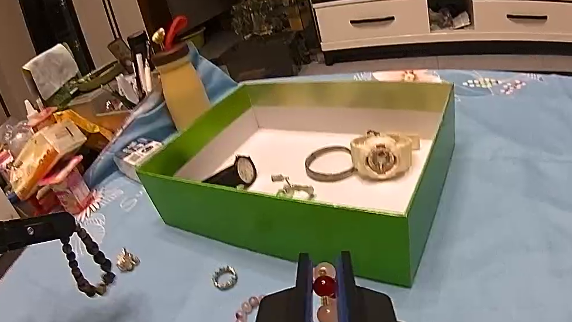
If the hand sits mid-frame, which side of it, left or right, has less room to spare because of the cream watch?
Right.

If the goal is to get the cream watch farther from the photo's vertical midline, should I tap its right or left side?
Left.

